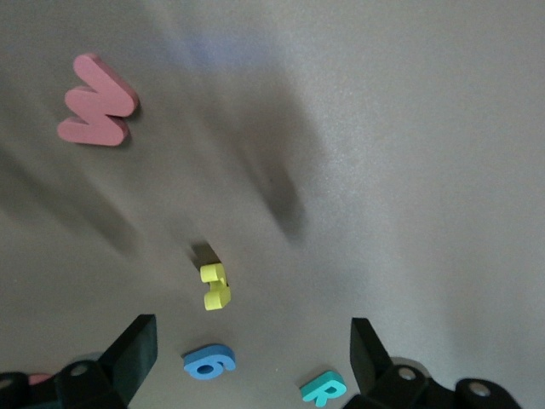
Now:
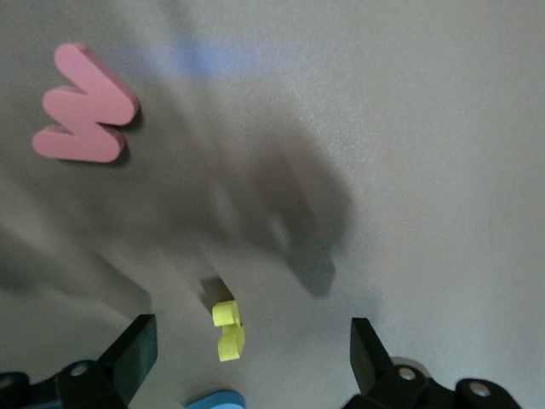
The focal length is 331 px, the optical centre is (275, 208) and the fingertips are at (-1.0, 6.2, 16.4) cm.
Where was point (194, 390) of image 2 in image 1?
[188, 340]
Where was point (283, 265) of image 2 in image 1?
[266, 233]
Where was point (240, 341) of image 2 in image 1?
[225, 297]
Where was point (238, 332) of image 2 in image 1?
[223, 289]
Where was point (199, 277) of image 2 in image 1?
[190, 242]
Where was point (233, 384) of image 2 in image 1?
[222, 337]
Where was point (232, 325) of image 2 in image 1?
[217, 281]
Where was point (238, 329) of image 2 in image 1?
[223, 286]
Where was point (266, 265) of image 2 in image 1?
[249, 233]
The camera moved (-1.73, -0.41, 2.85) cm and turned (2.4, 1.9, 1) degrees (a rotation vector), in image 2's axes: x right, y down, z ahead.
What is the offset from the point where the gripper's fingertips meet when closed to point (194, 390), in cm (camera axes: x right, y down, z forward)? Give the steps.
Match in image 1: (188, 340)
Lens distortion: small
With the camera's turn undone = (188, 340) rotated by (-2.4, -1.9, -1) degrees = (177, 359)
Parallax in y = 359 - 390 = -31 px
Pixels from centre = 359 - 208 = 151 px
Depth = (focal length * move down - pixels from centre * move ahead) / parallax = (331 * (-0.41) - 151 * 2.85) / (-31) = (-135.71 - 430.35) / (-31) = -566.06 / (-31) = 18.3 cm
Right of the camera = (x - centre x) * depth / focal length = (194 - 275) * 18.3 / 331 = -4.5 cm
Down from the camera = (y - centre y) * depth / focal length = (390 - 208) * 18.3 / 331 = 10.1 cm
Offset = (right, down, depth) - fingertips = (-4.5, 10.1, 18.3) - (-1.0, 6.2, 16.4) = (-3.5, 3.9, 1.9) cm
Would closing now pinch that exact spot? no
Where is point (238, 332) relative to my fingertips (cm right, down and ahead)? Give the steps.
Match in image 1: (223, 289)
Lens distortion: small
With the camera's turn undone = (223, 289) rotated by (-2.4, -1.9, -1) degrees = (213, 305)
Parallax in y = 305 - 332 = -27 px
Pixels from centre = 305 - 208 = 97 px
Depth = (focal length * move down - pixels from centre * move ahead) / parallax = (331 * (-0.41) - 97 * 2.85) / (-27) = (-135.71 - 276.45) / (-27) = -412.16 / (-27) = 15.3 cm
Right of the camera = (x - centre x) * depth / focal length = (238 - 275) * 15.3 / 331 = -1.7 cm
Down from the camera = (y - centre y) * depth / focal length = (332 - 208) * 15.3 / 331 = 5.7 cm
Offset = (right, down, depth) - fingertips = (-1.7, 5.7, 15.3) - (-1.0, 6.2, 16.4) = (-0.7, -0.5, -1.1) cm
Would closing now pinch that exact spot? yes
